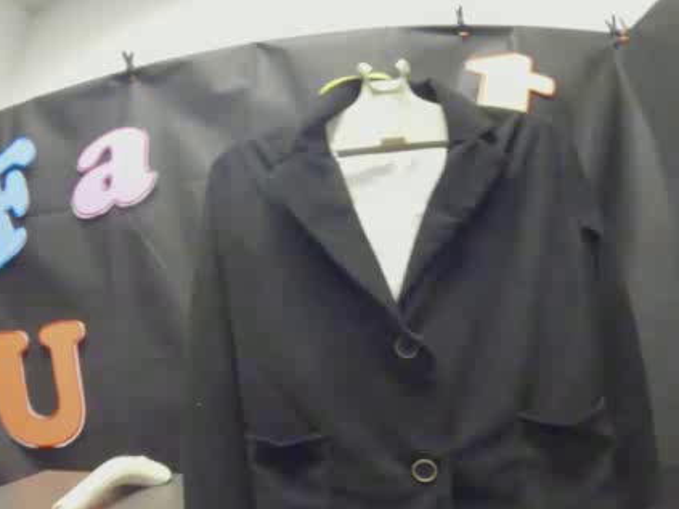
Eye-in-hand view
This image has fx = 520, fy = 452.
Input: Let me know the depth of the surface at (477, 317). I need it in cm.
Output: 46.5 centimetres or so.
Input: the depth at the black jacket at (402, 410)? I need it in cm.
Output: About 43.8 centimetres from the camera.
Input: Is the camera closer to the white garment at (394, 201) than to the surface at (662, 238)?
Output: yes
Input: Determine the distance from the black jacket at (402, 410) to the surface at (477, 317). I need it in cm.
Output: The distance is about 12.1 centimetres.
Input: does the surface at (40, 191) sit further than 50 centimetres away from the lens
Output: yes
